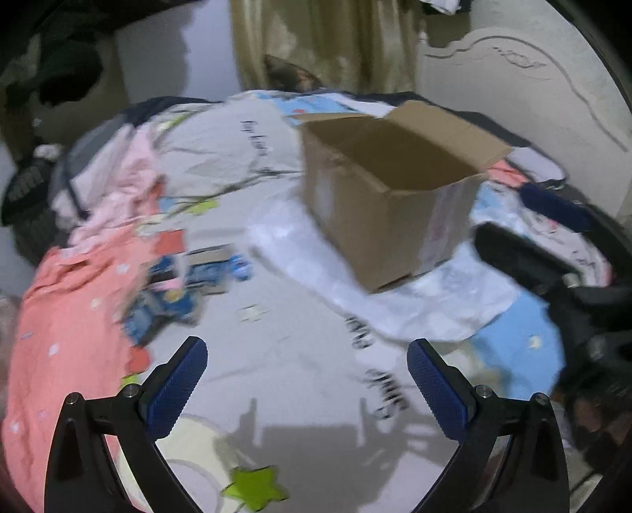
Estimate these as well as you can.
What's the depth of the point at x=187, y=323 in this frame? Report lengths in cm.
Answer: 29.2 cm
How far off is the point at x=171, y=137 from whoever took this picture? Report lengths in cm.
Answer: 46.4 cm
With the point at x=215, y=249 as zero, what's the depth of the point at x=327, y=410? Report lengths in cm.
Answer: -11.5 cm
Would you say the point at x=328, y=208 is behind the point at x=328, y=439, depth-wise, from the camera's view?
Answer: yes
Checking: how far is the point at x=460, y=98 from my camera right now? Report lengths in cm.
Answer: 92.9 cm
